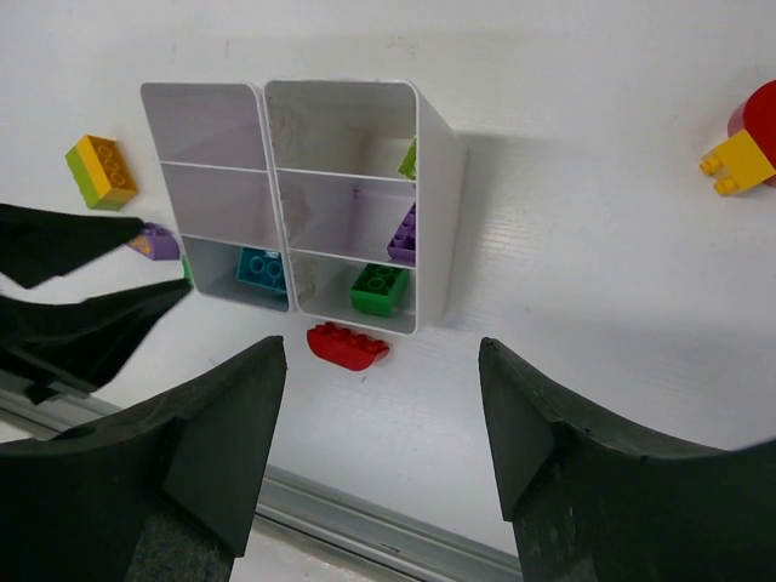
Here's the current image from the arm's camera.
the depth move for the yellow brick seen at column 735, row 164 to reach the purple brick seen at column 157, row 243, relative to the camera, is farther
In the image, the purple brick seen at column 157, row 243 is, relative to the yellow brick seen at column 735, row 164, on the left.
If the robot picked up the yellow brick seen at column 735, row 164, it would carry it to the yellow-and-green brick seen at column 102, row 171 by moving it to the left in the frame.
